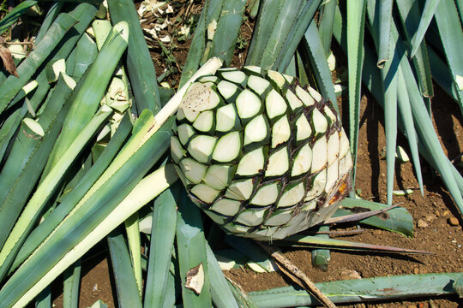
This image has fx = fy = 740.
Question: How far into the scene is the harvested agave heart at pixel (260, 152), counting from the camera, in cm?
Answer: Approximately 175.7 centimetres

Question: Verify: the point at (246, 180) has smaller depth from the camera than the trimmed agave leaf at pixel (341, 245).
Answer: Yes

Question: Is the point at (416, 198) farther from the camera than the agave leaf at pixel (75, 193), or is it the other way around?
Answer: The point at (416, 198)

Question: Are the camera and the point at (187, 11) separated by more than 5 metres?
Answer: No

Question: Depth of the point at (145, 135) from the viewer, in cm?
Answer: Approximately 193.5 centimetres

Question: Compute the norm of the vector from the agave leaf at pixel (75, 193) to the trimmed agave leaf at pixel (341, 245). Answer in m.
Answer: Approximately 0.736 metres

